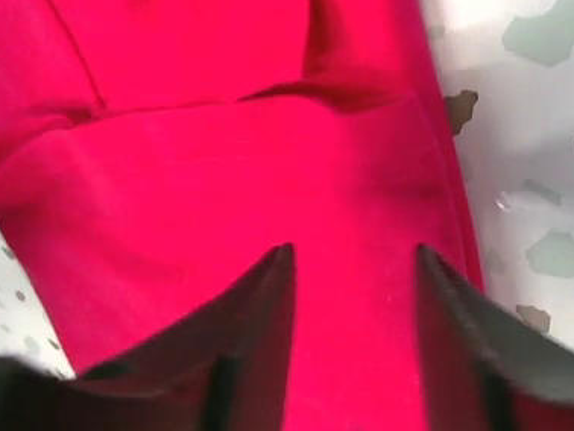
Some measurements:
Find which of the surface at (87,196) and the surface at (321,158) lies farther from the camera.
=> The farther one is the surface at (87,196).
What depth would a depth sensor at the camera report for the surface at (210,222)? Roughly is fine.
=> The camera is 212 millimeters from the surface at (210,222).
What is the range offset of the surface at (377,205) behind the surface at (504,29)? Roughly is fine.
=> 33 millimeters behind.
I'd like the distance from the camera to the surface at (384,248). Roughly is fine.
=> Roughly 176 millimeters from the viewpoint.
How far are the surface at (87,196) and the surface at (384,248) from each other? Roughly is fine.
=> Somewhere around 125 millimeters.
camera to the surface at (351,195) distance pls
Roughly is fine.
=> Roughly 173 millimeters.
